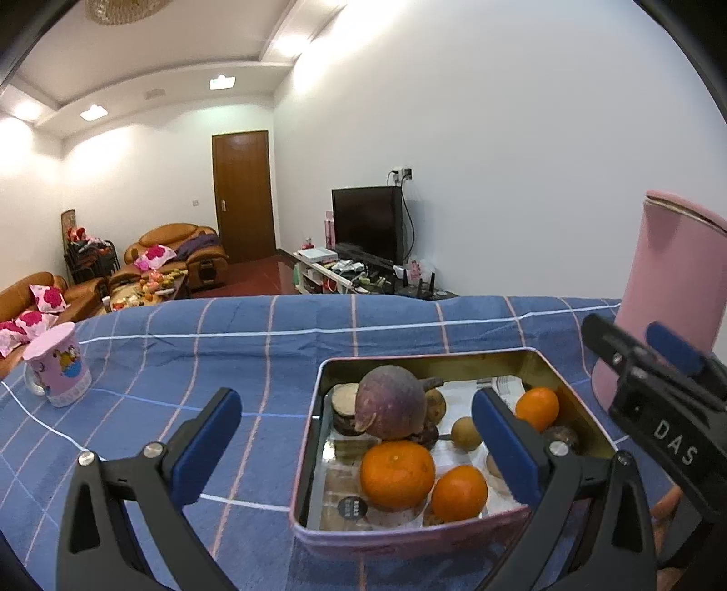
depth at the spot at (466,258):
126 centimeters
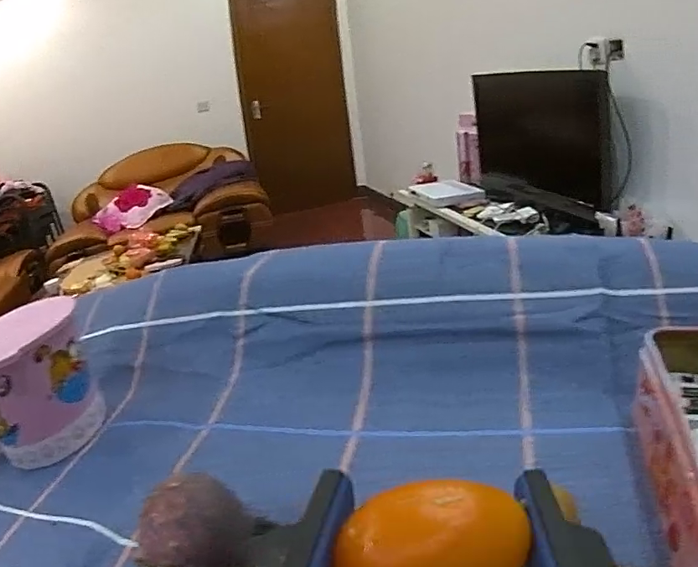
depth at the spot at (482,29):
210 centimeters
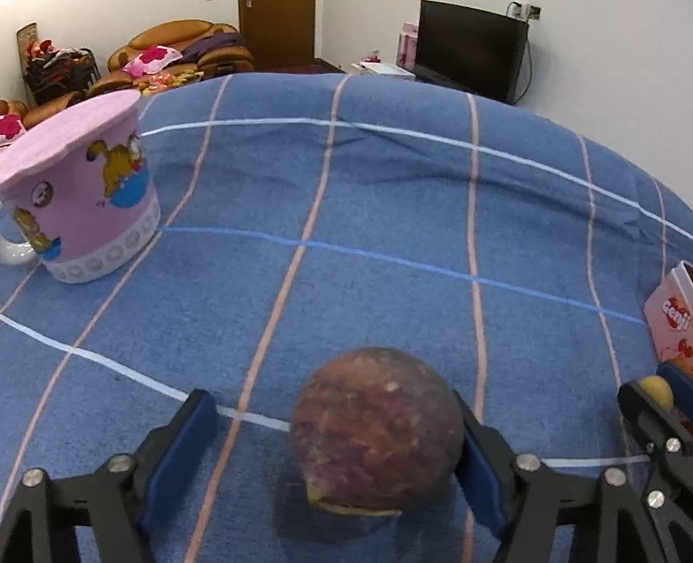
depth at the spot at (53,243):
12 centimeters
